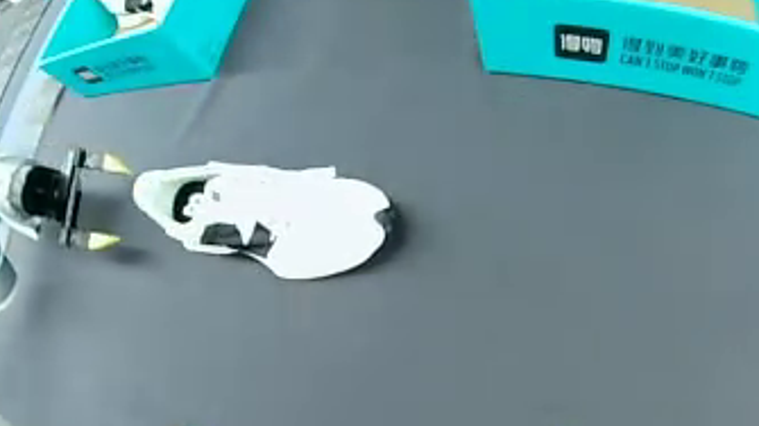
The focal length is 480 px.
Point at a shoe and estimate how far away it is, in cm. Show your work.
Position in the image: (268, 218)
Endpoints: (258, 262), (263, 167)
Span in the image = sqrt((263 - 258)^2 + (262 - 167)^2) = 95 px
Actual span: about 10.1 cm
Depth = focal length * actual span / span in the image = 480 * 10.1 / 95 = 51.0 cm
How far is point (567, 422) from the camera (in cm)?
40.9
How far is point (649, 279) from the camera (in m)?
0.41
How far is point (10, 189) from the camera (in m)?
0.52
